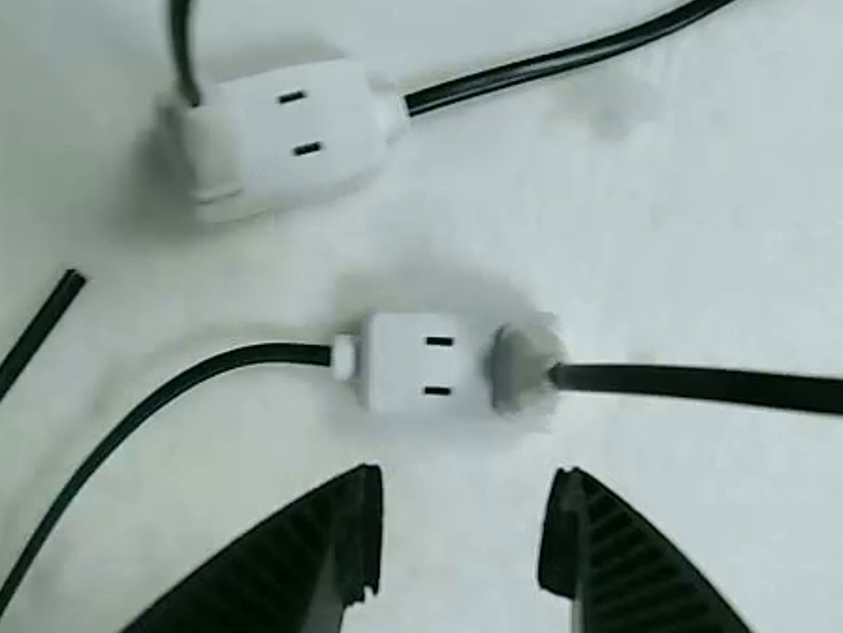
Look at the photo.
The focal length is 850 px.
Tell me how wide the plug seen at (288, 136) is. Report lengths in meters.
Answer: 0.029
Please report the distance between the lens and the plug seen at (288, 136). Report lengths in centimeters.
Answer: 18.8
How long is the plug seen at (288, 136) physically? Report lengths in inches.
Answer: 2.1
